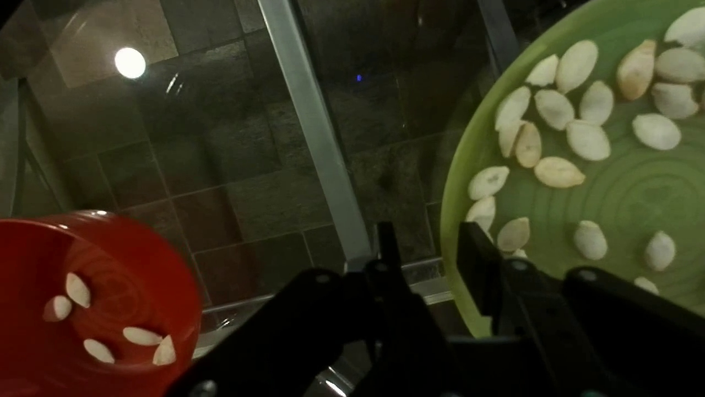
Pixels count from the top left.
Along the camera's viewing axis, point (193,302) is 196 millimetres out.
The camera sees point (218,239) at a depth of 1026 millimetres.
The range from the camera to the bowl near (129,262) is 160 millimetres.
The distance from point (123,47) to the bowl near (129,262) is 959 millimetres.
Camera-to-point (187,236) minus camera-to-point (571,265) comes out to 850 millimetres.
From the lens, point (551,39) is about 156 millimetres away.
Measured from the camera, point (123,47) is 925 millimetres away.
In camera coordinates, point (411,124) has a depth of 914 millimetres.
